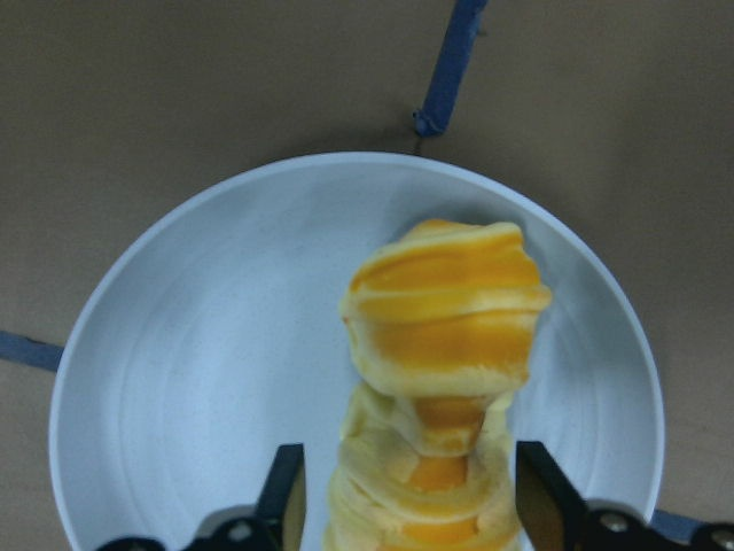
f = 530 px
Give me the range from the camera to the point at (387, 377). Use centimetres. 14.7 cm
What is the depth value of the point at (599, 269)? Use centimetres. 16.5 cm
Could you work out the distance between the point at (387, 377) and the point at (353, 300)? Use centimetres. 2.4 cm
please estimate depth for the point at (490, 295)
Use centimetres. 14.5 cm
Which lies at the greater depth: the point at (443, 111) or the point at (466, 517)? the point at (443, 111)
